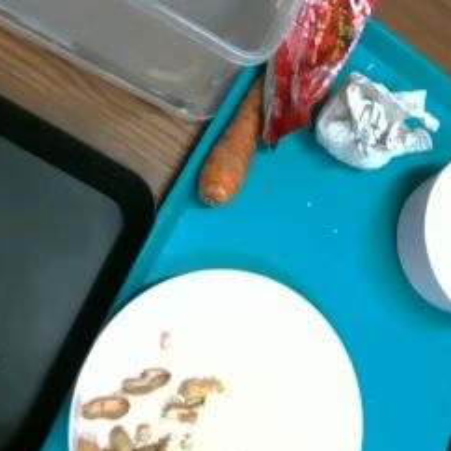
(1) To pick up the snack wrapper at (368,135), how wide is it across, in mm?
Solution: roughly 53 millimetres
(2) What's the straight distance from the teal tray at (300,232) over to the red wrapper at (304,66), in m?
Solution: ~0.111 metres
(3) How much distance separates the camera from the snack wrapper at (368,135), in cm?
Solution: Maybe 38.7 centimetres.
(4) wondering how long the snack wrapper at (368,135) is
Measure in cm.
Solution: About 7.5 centimetres.
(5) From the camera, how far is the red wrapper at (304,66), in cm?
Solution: Looks like 40.3 centimetres.
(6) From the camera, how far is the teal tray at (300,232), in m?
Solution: Looks like 0.414 metres.
